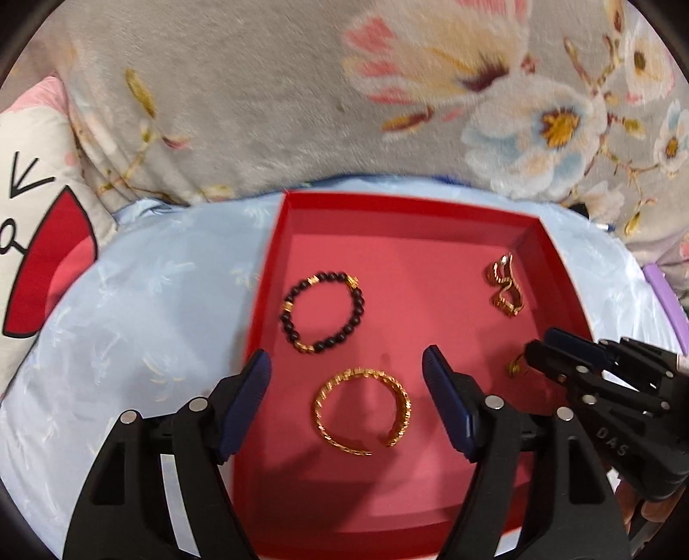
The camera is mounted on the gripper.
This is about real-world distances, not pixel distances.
- the spot at (220,285) ↔ the spot at (243,287) distance: 2.2 centimeters.
- estimated depth of the spot at (206,319): 18.9 centimeters.
- spatial distance the spot at (206,319) to the spot at (334,430): 12.9 centimeters.
- camera depth of the spot at (341,330): 18.2 centimeters.
- the spot at (334,430) depth from viewpoint: 14.5 centimeters.
- the spot at (197,216) distance from viewpoint: 26.3 centimeters.
- point-to-point distance the spot at (221,289)–the spot at (341,330): 10.7 centimeters.
- the spot at (221,289) camera range: 20.5 centimeters.
